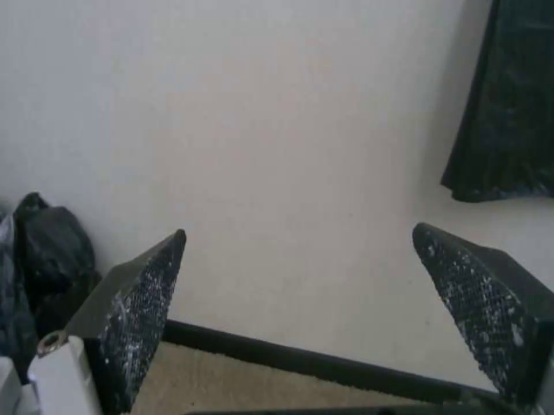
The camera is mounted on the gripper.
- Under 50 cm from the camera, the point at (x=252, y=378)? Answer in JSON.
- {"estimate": false}
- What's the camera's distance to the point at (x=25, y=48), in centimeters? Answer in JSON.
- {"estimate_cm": 49.4}
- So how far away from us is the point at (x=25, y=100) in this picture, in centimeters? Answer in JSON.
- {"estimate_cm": 53.4}
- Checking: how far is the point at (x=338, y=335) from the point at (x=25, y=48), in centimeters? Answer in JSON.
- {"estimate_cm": 73.5}
